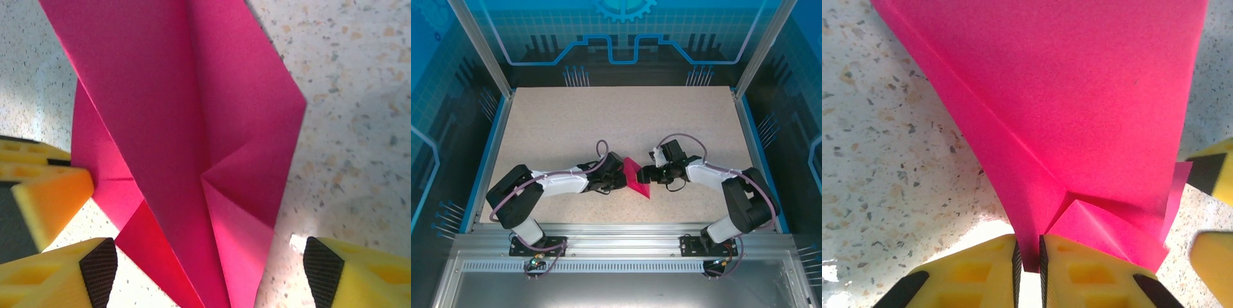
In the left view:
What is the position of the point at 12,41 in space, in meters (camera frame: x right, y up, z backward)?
(-0.191, 0.114, -0.246)

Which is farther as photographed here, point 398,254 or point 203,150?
point 203,150

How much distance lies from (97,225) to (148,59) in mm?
151

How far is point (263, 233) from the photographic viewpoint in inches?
4.20

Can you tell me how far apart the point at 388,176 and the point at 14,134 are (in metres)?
0.33

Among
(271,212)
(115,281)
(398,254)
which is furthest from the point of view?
(115,281)

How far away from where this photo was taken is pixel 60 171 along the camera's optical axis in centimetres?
12.5

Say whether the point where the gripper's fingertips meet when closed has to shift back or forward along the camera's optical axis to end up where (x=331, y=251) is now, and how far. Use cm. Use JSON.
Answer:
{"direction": "back", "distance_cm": 1.9}

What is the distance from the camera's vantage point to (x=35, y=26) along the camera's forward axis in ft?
0.71

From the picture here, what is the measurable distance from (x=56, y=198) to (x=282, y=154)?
0.10 meters

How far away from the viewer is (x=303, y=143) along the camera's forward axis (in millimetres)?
101

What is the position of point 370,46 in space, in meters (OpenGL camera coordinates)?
(0.056, 0.037, -0.085)

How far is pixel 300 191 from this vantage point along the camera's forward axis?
0.10 meters

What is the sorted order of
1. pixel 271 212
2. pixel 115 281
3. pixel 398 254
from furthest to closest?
pixel 115 281
pixel 271 212
pixel 398 254

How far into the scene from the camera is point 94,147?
0.14 m

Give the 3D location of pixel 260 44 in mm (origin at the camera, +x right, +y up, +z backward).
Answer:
(22, 46, -102)

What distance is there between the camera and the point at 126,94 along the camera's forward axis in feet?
0.29

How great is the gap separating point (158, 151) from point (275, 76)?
2.18 inches

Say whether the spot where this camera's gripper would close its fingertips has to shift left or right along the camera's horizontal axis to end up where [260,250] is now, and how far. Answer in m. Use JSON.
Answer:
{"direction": "right", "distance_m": 0.022}

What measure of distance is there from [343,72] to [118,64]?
0.264 ft

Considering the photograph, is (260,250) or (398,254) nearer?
(398,254)

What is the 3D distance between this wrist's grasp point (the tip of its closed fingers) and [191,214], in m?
0.02

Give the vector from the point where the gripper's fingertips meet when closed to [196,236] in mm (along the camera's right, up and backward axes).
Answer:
(-6, -2, -20)

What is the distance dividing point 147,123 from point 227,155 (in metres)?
0.04

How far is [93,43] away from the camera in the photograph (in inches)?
3.27

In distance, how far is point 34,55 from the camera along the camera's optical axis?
0.22 meters
